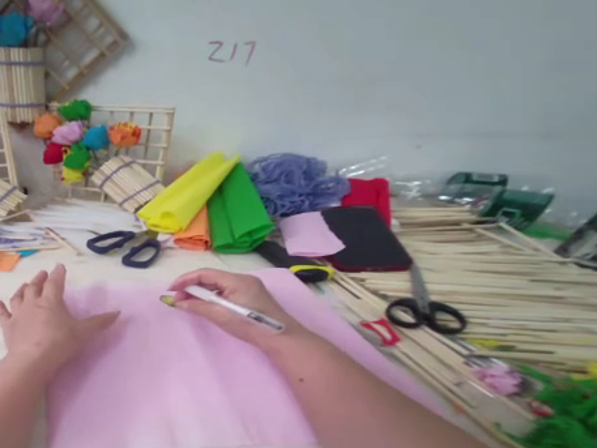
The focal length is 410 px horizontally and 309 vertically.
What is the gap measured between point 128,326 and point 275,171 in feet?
1.359

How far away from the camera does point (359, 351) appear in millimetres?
427

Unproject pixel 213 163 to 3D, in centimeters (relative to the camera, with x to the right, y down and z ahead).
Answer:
(-12.4, -12.9, 71.9)

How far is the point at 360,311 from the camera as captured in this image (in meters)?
0.499

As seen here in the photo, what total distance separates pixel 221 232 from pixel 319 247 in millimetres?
122

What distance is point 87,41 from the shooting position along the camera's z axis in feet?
1.975

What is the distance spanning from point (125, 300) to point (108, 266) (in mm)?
93

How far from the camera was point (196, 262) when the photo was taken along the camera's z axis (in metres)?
0.543

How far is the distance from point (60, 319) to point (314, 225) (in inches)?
16.12

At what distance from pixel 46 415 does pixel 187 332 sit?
0.582ft

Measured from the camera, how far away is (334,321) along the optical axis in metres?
0.459

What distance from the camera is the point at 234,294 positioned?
1.208 feet

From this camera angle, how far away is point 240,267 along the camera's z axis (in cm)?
54.9

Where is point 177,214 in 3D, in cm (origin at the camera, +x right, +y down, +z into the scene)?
(-14.2, -2.8, 56.7)

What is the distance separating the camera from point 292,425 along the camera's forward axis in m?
0.311

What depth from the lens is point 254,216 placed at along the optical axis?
60.6cm

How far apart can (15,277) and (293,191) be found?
17.05 inches

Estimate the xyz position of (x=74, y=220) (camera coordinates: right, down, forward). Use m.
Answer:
(-0.299, -0.029, 0.572)
